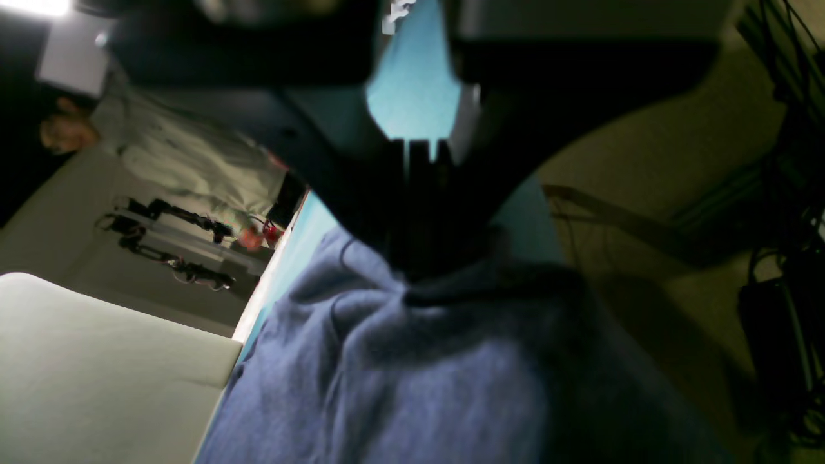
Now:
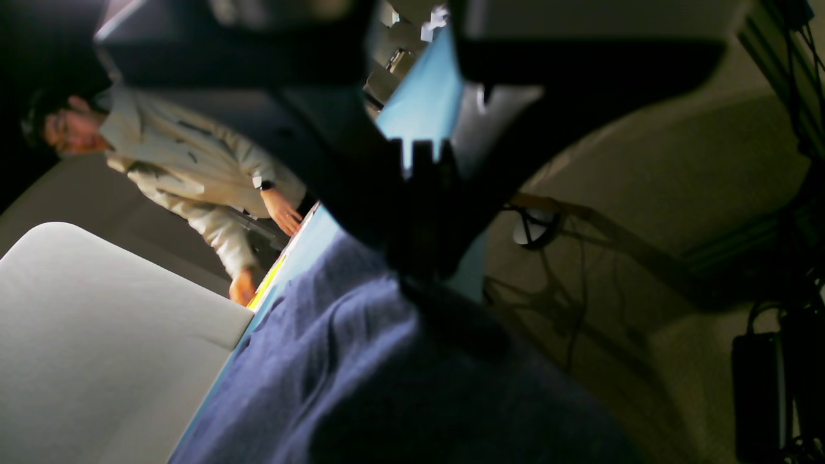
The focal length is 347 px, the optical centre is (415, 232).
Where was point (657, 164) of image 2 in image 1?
[627, 135]
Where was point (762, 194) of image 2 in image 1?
[738, 148]
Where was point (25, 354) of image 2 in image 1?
out of view
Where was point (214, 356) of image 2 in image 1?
[204, 397]
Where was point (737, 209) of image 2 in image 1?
[716, 165]
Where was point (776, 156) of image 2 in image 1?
[745, 110]
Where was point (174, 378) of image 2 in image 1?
[162, 428]
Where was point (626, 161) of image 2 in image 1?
[597, 137]
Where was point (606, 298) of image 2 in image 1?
[602, 272]
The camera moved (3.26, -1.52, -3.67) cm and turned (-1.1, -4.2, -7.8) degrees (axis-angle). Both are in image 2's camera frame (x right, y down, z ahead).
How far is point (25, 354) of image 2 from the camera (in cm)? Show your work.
Match in image 1: out of view, so can't triangulate
Depth by eye ≈ 57.2 cm
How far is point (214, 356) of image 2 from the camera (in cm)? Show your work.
Match in image 1: (204, 397)
Lens distortion: small
Corrected for the turn = (204, 397) rotated by (1.1, 4.2, 7.8) degrees = (220, 355)
Shift in x = 220 − 214 = 6 px, too small to triangulate
Depth by eye ≈ 73.7 cm
